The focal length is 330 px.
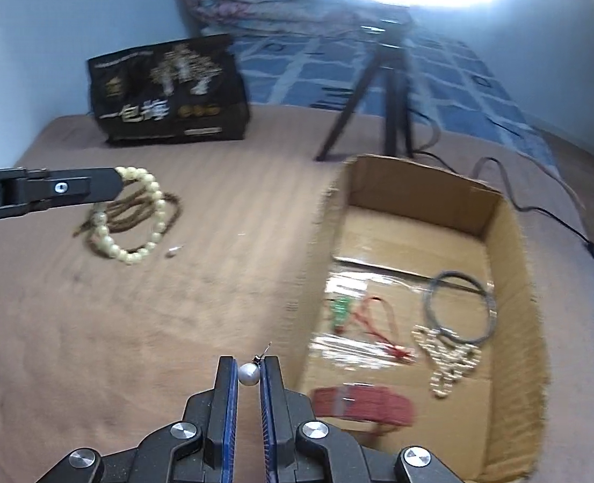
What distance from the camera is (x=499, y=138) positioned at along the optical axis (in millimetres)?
500

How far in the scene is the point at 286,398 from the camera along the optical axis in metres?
0.088

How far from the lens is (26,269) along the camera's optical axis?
0.294 metres

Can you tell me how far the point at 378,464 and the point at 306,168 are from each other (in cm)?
36.0

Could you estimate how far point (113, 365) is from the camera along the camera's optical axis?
0.226 m

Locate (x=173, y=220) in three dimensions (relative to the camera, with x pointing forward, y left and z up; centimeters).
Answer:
(33.5, 13.0, 2.4)

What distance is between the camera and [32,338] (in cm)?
23.6

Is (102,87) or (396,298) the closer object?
(396,298)

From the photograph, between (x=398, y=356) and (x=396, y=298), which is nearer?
(x=398, y=356)

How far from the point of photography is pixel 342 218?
12.67 inches

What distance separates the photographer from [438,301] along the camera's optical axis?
0.861 ft

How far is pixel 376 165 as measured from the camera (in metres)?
0.305

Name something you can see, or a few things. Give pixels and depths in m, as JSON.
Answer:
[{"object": "brown blanket", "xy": [93, 354], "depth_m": 0.230}, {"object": "small pearl earring", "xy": [247, 374], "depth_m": 0.120}, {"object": "red strap", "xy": [368, 402], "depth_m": 0.154}]

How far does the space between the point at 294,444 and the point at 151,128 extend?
466 millimetres

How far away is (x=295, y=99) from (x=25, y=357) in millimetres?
564

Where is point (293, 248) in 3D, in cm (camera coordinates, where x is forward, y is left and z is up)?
(30.9, 0.3, -0.6)

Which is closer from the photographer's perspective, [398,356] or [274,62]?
[398,356]

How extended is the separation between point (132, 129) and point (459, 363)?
493 millimetres
